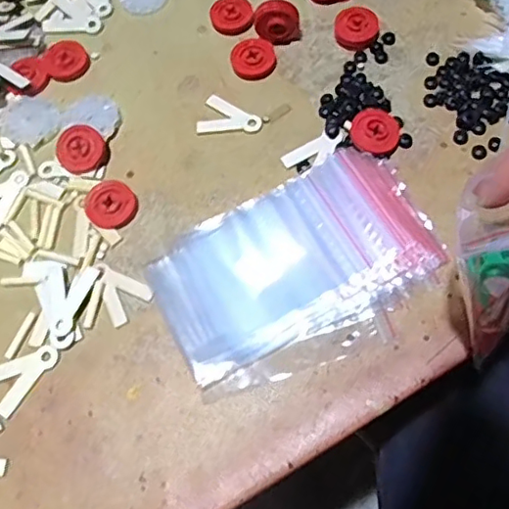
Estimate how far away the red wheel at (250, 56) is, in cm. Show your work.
Edge pixels: (229, 59), (277, 60)
Real span ≈ 3.5 cm
Span in pixels = sqrt((277 - 229)^2 + (60 - 59)^2) = 48 px
Focal length ≈ 590 px
Distance from the camera = focal length * real span / span in pixels = 590 * 3.5 / 48 = 43.0 cm
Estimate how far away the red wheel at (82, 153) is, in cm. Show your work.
Edge pixels: (55, 151), (109, 151)
Real span ≈ 3.7 cm
Span in pixels = 109 - 55 = 54 px
Distance from the camera = focal length * real span / span in pixels = 590 * 3.7 / 54 = 40.4 cm
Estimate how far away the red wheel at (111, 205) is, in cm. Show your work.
Edge pixels: (83, 205), (139, 205)
Real span ≈ 3.7 cm
Span in pixels = 139 - 83 = 56 px
Distance from the camera = focal length * real span / span in pixels = 590 * 3.7 / 56 = 39.0 cm
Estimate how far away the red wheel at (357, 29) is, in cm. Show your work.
Edge pixels: (333, 29), (380, 29)
Real span ≈ 3.5 cm
Span in pixels = 380 - 333 = 47 px
Distance from the camera = focal length * real span / span in pixels = 590 * 3.5 / 47 = 43.9 cm
